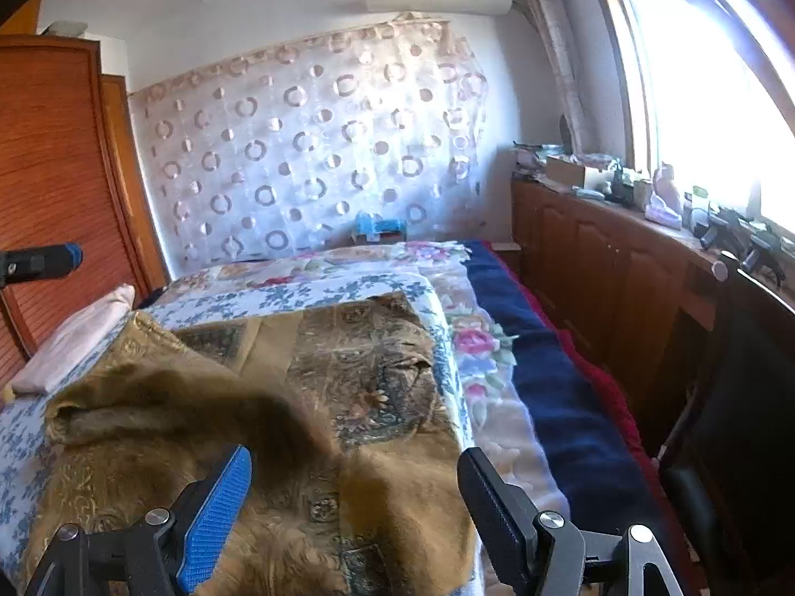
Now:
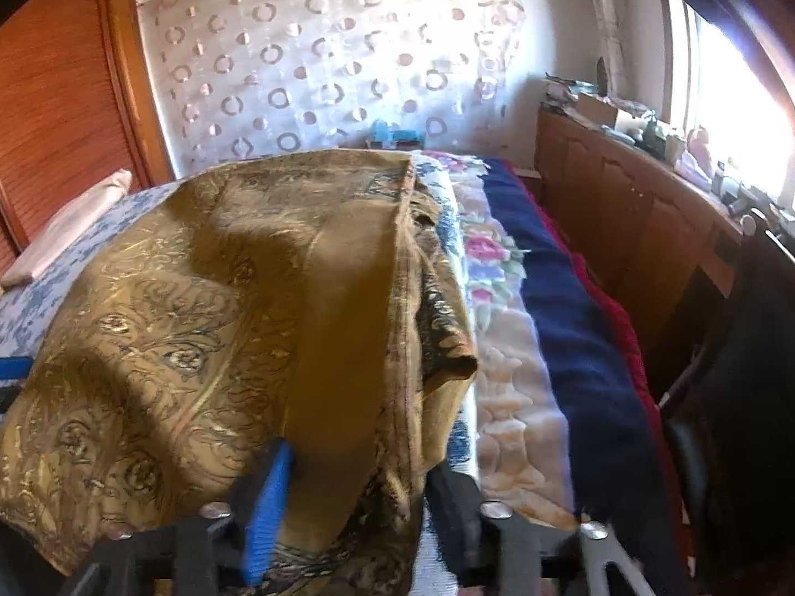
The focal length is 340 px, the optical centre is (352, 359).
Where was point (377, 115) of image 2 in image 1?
[359, 207]
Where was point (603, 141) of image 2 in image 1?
[575, 203]
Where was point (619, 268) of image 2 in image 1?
[605, 327]
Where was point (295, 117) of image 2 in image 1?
[281, 214]
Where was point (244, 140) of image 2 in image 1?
[234, 238]
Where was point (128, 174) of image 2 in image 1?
[130, 289]
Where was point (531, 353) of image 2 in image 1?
[528, 440]
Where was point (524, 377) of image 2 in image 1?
[523, 465]
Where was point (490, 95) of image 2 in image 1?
[464, 174]
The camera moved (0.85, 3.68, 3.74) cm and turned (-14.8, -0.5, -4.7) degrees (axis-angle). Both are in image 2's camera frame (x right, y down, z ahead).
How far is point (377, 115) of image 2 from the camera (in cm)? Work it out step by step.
In image 1: (359, 207)
Lens distortion: too large to triangulate
Depth by eye: about 164.9 cm
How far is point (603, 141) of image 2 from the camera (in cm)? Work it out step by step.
In image 1: (575, 203)
Lens distortion: too large to triangulate
Depth by eye: about 90.8 cm
